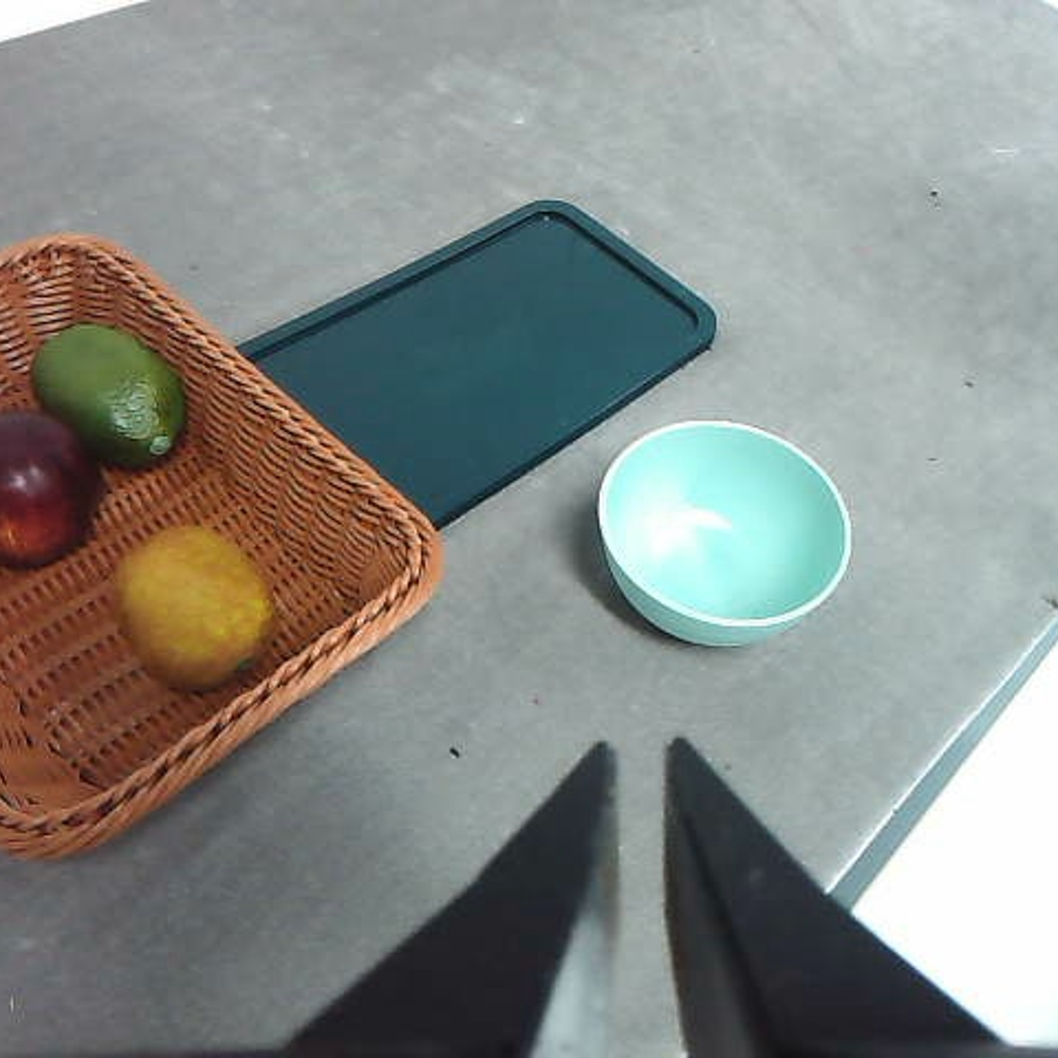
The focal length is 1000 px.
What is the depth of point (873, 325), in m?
0.647
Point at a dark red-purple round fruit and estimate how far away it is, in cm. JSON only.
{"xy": [23, 488], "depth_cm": 41.7}
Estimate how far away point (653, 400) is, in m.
0.582
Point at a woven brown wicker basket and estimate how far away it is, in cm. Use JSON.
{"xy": [342, 497], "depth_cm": 44.4}
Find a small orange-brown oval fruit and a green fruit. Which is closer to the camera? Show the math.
Small orange-brown oval fruit: pixel (195, 605), depth ≈ 40.2 cm
Green fruit: pixel (113, 393), depth ≈ 45.3 cm
Compare the depths: 40.2 < 45.3
Closer to the camera: small orange-brown oval fruit
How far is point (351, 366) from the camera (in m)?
0.560
